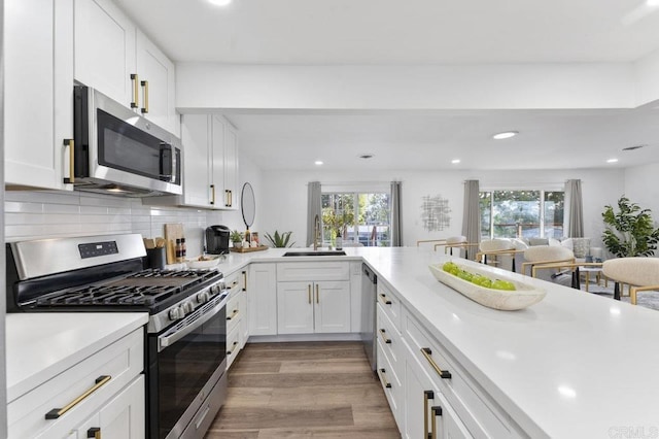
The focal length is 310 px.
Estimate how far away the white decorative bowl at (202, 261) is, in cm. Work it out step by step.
Edges: (185, 264), (220, 261)
Physical span: about 24.6 cm
Apparent span = sqrt((220 - 185)^2 + (264 - 261)^2) = 35 px
Depth = focal length * physical span / apparent span = 310 * 24.6 / 35 = 217.9 cm
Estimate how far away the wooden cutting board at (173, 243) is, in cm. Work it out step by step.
Edges: (172, 223), (177, 262)
Physical span: about 31.6 cm
Apparent span = sqrt((177 - 172)^2 + (262 - 223)^2) = 39 px
Depth = focal length * physical span / apparent span = 310 * 31.6 / 39 = 251.2 cm
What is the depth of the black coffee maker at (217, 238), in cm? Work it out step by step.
Edges: (217, 224), (217, 254)
Physical span: about 30.7 cm
Apparent span = 254 - 224 = 30 px
Depth = focal length * physical span / apparent span = 310 * 30.7 / 30 = 317.2 cm
